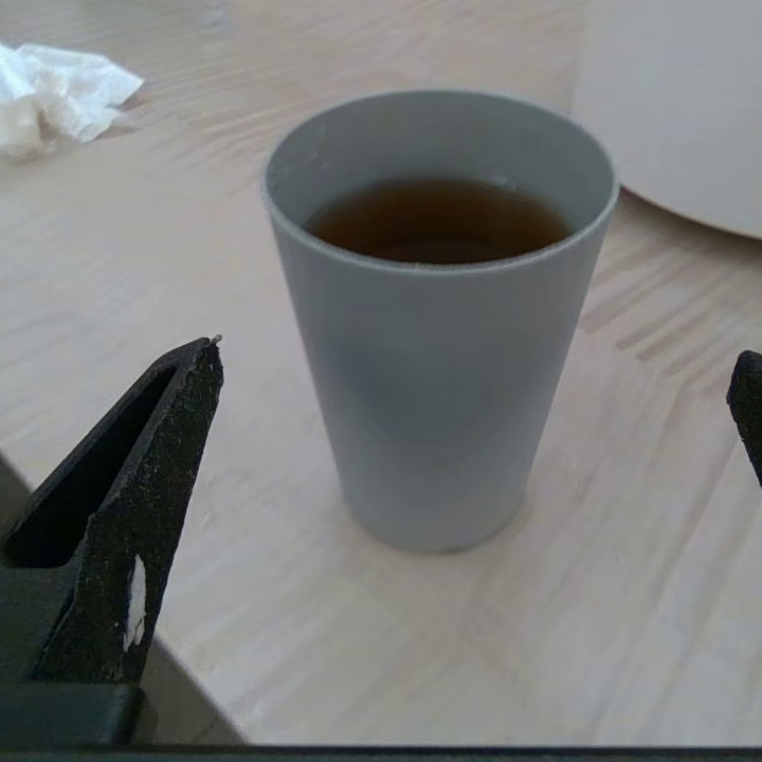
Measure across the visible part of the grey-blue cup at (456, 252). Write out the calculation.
Real size ≈ 12.4 cm
Endpoints: (414, 91), (523, 502)
Apparent size = √((523 − 414)² + (502 − 91)²) = 425 px
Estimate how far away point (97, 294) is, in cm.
31.2
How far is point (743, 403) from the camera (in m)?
0.134
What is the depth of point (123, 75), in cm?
41.7
